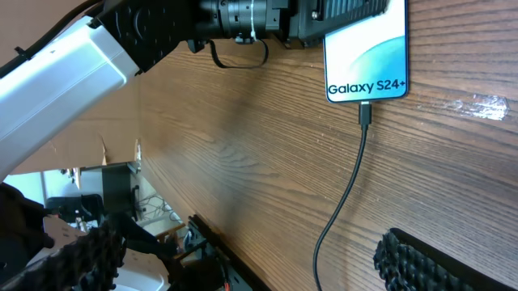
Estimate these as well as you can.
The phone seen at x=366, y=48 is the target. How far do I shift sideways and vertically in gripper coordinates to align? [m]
Right by 0.111 metres, then up by 0.050 metres.
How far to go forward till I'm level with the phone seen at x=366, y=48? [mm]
215 millimetres.
